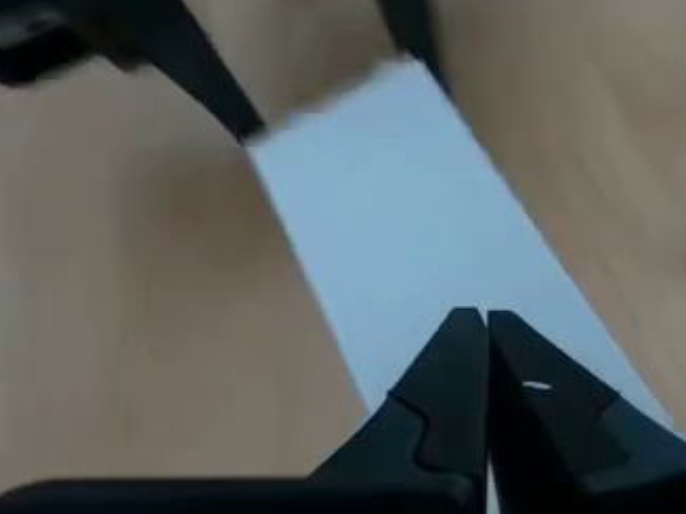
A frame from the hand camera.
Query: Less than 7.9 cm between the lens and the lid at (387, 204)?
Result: no
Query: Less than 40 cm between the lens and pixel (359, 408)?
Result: yes
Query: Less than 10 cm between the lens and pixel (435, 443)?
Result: yes
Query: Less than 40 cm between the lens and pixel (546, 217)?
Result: yes
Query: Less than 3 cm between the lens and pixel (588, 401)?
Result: no
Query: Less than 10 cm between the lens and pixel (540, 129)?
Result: no
